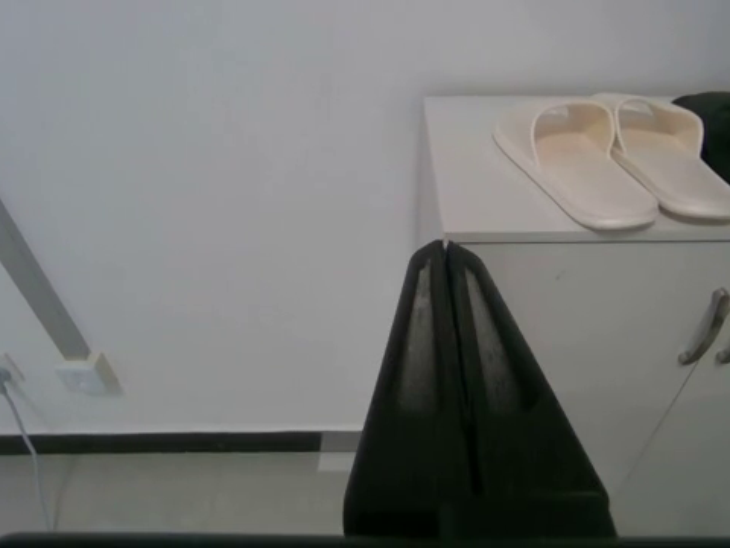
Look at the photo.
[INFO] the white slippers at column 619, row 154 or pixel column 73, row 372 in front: The white slippers at column 619, row 154
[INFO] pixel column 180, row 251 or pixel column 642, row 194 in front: Pixel column 642, row 194
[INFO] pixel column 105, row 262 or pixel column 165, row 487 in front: Pixel column 105, row 262
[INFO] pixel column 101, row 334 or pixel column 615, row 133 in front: Pixel column 615, row 133
